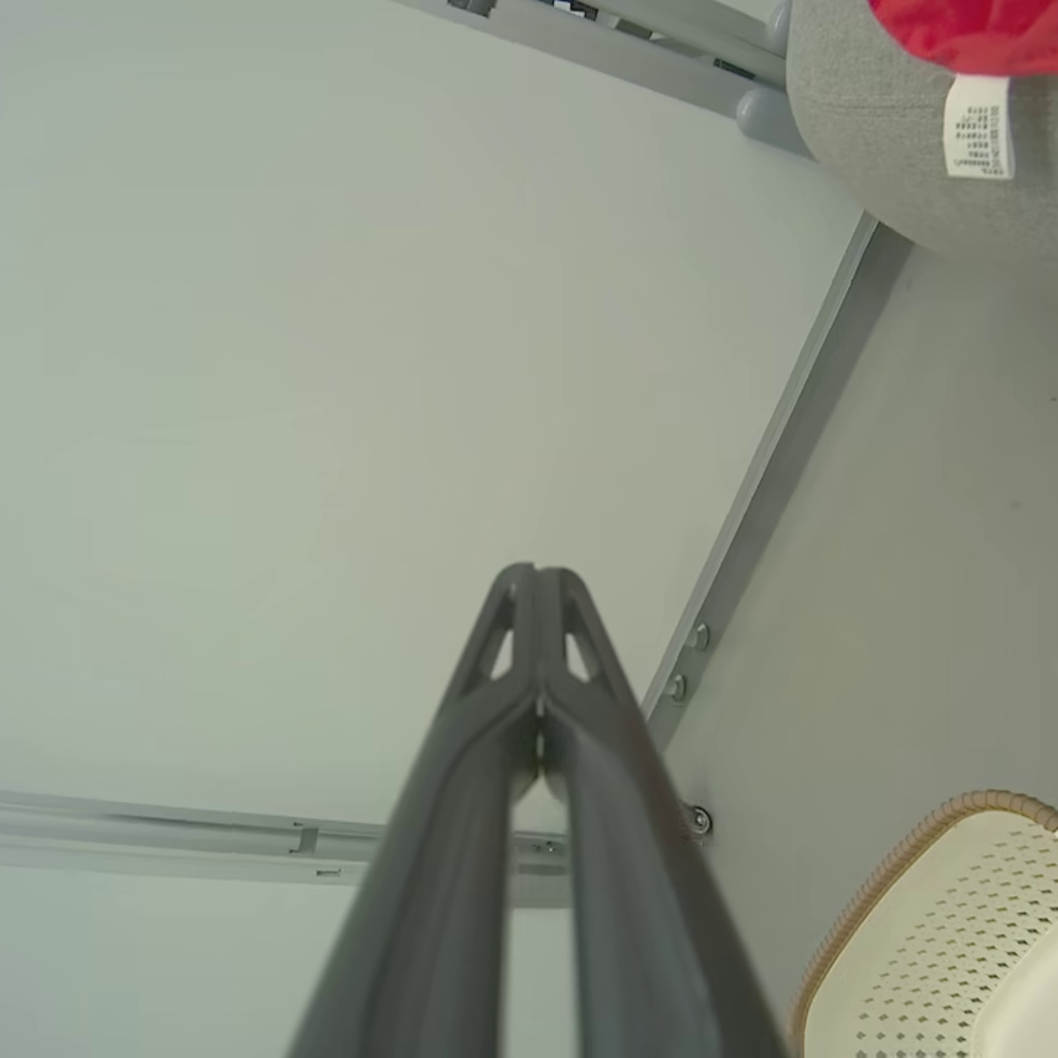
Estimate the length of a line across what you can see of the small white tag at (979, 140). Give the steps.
Physical size: about 2.8 cm
Edges: (979, 77), (979, 178)
Size in the image = 178 - 77 = 101 px
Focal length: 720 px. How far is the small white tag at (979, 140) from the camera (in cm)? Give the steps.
Depth = focal length * physical size / size in the image = 720 * 2.8 / 101 = 20.0 cm
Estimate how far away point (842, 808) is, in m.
0.65
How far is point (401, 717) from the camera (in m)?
0.89
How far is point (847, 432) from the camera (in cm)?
74.0
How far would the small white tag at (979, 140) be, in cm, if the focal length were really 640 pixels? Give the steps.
Depth = focal length * physical size / size in the image = 640 * 2.8 / 101 = 17.7 cm
